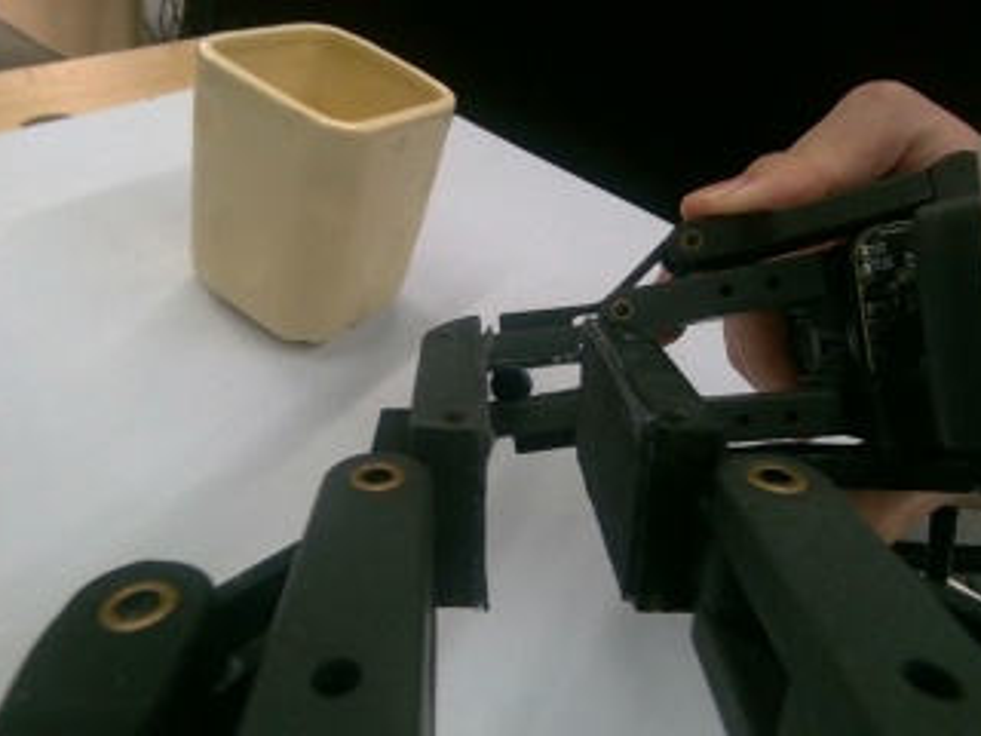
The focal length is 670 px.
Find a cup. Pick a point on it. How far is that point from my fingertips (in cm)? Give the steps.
Where the fingertips would meet: at (525, 380), depth ~ 11.2 cm
Cup: at (314, 185), depth ~ 24.6 cm
Forward = object depth - fingertip depth = 24.6 - 11.2 = 13.4 cm
Right of the fingertips ~ -6.6 cm
Down from the fingertips ~ -7.0 cm
Total distance = sqrt(forward**2 + right**2 + down**2) = sqrt(13.4**2 + (-6.6)**2 + (-7.0)**2) = 16.5 cm
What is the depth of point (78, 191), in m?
0.342
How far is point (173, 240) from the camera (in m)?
0.333
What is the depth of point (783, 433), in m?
0.157
